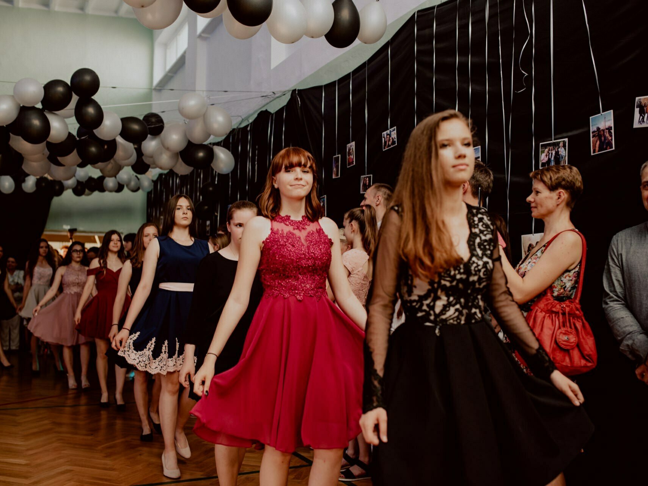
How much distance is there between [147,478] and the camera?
3.40 meters

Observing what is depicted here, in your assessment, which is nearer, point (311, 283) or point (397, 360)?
point (397, 360)

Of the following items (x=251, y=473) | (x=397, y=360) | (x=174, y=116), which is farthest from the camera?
(x=174, y=116)

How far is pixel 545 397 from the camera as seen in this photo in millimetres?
1626

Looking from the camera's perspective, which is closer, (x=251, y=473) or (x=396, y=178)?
(x=251, y=473)

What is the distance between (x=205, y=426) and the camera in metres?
2.21

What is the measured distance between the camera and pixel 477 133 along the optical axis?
12.7ft

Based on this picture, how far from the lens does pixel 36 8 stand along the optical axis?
13153 mm

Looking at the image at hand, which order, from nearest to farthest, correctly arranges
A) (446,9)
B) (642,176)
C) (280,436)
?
1. (280,436)
2. (642,176)
3. (446,9)

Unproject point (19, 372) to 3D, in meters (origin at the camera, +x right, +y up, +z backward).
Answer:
(-3.96, -1.68, -7.38)

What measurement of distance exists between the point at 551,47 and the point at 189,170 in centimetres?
514

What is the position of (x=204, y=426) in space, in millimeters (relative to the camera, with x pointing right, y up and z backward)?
(-464, -714, -2225)

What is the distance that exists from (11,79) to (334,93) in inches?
402

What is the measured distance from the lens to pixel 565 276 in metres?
2.51

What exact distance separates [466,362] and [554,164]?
7.01 feet

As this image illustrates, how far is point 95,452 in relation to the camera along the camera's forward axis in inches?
153

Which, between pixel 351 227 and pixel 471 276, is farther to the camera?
pixel 351 227

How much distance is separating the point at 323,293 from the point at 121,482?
193cm

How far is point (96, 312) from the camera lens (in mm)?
5832

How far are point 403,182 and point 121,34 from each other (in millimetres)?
14191

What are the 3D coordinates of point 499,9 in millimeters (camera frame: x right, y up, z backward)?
(1137, 1513, -3759)

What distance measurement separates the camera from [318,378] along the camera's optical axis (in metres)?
2.10

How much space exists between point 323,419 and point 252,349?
1.23 feet
